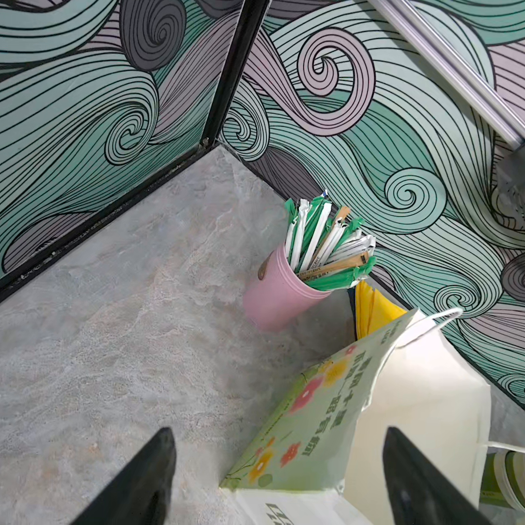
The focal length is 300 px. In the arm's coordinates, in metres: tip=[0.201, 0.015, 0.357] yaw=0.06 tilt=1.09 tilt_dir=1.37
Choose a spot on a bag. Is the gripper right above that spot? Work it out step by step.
Bag: at (306, 476)
Spot straight below the gripper: (143, 463)
Error right in the image ≈ 0.105 m
Error up in the image ≈ -0.011 m
Image right, in the arm's axes = (cos(yaw), sin(yaw)) = (cos(0.06), sin(0.06)) = (0.998, 0.060)
Image up, in the arm's axes = (-sin(yaw), cos(yaw)) = (-0.060, 0.998)
Move = error right · image right + error up · image up = 0.105 · (0.998, 0.060) + (-0.011) · (-0.060, 0.998) = (0.105, -0.005) m
Goal = tip + move = (0.201, 0.015) + (0.105, -0.005) = (0.306, 0.010) m
Distance to move = √(0.105² + (-0.005)²) = 0.105 m
Lined up (within 0.02 m)? 0.105 ≥ 0.02, so no
